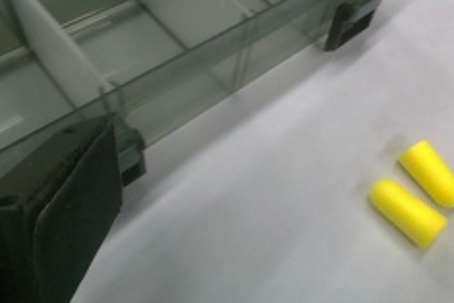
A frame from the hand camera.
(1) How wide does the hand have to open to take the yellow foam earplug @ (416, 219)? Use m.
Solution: I'd estimate 0.011 m.
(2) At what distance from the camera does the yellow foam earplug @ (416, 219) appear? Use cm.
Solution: Roughly 13.4 cm.
